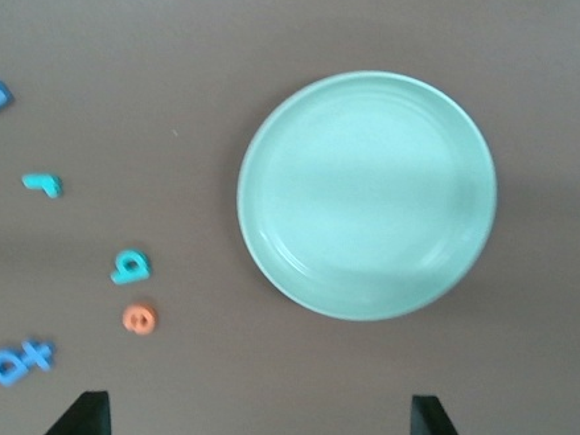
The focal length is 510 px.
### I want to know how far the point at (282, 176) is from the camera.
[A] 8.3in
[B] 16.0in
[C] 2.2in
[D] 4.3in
B

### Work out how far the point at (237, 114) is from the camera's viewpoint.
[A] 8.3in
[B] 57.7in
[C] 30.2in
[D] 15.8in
D

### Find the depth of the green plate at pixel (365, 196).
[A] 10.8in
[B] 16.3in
B

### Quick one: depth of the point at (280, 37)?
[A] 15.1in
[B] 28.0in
A

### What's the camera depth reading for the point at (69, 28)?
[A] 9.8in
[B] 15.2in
B

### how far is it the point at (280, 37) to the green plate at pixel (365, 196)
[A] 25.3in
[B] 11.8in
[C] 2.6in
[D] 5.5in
D

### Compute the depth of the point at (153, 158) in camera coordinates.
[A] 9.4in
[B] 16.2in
B

